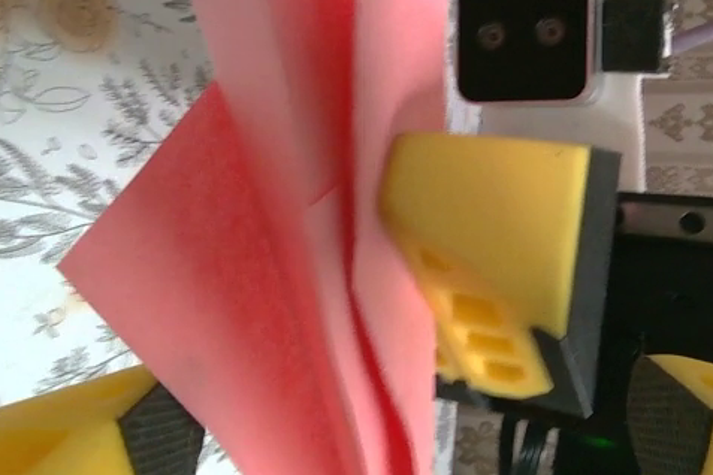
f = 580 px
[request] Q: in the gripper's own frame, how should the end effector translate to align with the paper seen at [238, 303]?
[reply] The end effector points straight at the paper seen at [238, 303] after shifting 27 millimeters to the left and 16 millimeters up.
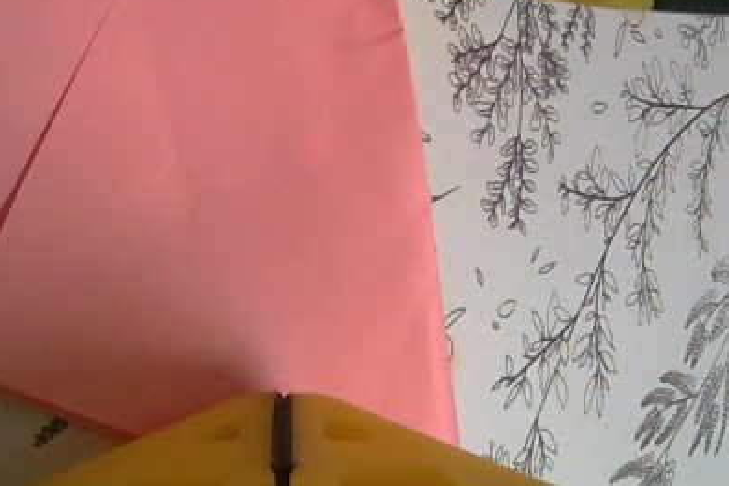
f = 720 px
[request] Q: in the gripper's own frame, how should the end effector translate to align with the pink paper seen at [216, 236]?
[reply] The end effector points straight at the pink paper seen at [216, 236] after shifting 8 millimeters to the left and 23 millimeters up.
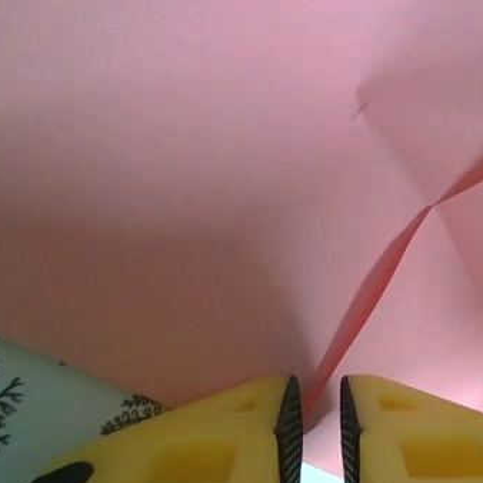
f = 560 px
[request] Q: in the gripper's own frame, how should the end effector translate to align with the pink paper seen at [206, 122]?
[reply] The end effector points straight at the pink paper after shifting 17 millimeters to the left and 45 millimeters up.
